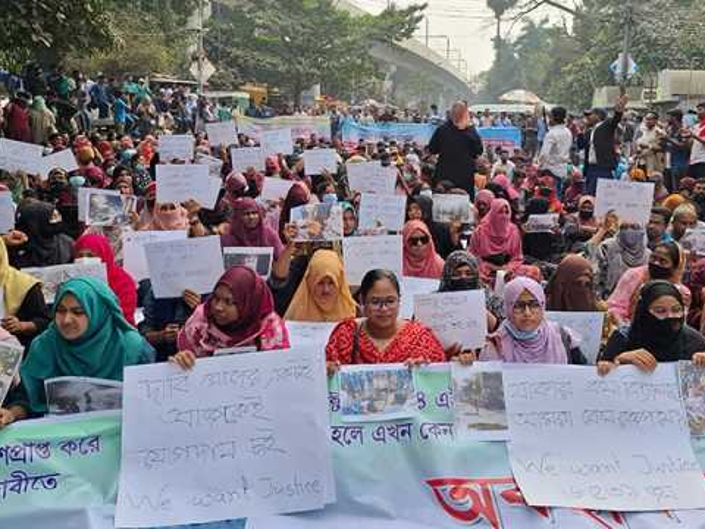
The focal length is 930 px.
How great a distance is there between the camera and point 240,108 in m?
35.8

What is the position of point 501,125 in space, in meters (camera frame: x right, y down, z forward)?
(3.83, -3.56, 23.86)

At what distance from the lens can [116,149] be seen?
45.2ft

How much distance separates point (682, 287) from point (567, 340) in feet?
5.61

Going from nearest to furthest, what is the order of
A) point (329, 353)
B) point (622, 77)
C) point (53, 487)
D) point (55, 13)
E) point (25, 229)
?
1. point (53, 487)
2. point (329, 353)
3. point (25, 229)
4. point (55, 13)
5. point (622, 77)

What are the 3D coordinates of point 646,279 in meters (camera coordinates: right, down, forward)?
(1.71, 0.09, 5.37)

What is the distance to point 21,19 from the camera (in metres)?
12.7

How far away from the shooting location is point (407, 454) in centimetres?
346

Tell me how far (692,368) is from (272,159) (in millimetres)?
8569

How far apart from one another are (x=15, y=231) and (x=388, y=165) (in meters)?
5.27

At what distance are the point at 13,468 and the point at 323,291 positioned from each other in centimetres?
192

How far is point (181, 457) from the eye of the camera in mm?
3321

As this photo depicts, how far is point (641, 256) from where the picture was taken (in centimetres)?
623

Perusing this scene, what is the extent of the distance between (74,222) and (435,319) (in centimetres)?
472

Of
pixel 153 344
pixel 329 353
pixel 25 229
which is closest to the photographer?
pixel 329 353

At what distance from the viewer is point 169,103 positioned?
86.0 feet

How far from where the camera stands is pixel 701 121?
38.7ft

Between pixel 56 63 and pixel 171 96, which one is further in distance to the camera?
pixel 171 96

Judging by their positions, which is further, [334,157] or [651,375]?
[334,157]

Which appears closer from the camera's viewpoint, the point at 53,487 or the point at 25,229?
the point at 53,487

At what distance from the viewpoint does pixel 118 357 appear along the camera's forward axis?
3.66 m

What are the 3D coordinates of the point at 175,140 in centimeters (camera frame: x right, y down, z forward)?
(-215, -151, 1141)

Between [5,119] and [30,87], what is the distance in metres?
3.46
